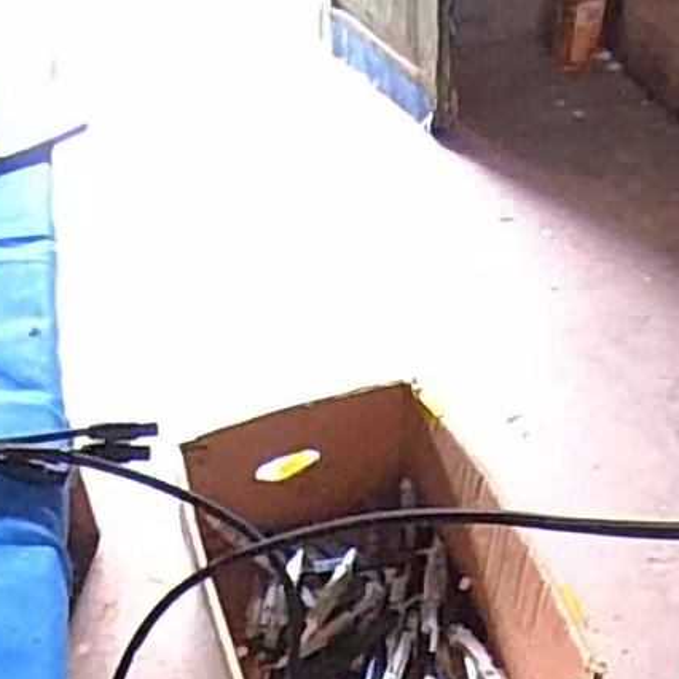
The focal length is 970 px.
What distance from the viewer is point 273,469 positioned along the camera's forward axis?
1.117m

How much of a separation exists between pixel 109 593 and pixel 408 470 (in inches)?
14.76

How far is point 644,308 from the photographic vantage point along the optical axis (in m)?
1.445

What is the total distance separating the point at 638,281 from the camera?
1.487 meters

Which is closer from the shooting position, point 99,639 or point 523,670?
point 523,670

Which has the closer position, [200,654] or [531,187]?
[200,654]

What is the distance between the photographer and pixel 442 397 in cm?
144.5

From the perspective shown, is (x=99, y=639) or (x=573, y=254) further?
(x=573, y=254)

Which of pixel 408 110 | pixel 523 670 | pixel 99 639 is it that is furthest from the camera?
pixel 408 110

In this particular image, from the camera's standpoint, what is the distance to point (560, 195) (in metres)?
1.661

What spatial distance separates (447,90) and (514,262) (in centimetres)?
44.9

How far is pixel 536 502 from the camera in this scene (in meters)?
1.202

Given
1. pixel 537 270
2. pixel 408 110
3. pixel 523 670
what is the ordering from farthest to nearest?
pixel 408 110 > pixel 537 270 > pixel 523 670

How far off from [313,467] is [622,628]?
1.281 feet

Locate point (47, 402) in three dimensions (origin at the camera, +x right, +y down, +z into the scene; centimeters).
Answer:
(-14.5, 3.1, 48.7)

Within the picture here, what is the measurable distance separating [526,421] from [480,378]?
0.373 ft

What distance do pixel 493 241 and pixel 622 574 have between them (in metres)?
0.647

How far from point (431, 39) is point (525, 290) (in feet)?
1.803

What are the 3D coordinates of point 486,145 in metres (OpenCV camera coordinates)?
(0.272, -0.355, 1.773)

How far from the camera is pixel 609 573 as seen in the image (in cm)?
110.5

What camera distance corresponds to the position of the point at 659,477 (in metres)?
1.221

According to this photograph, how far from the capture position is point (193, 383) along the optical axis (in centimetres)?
222.5

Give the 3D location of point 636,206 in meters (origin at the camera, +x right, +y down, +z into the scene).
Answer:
(0.507, -0.226, 1.633)
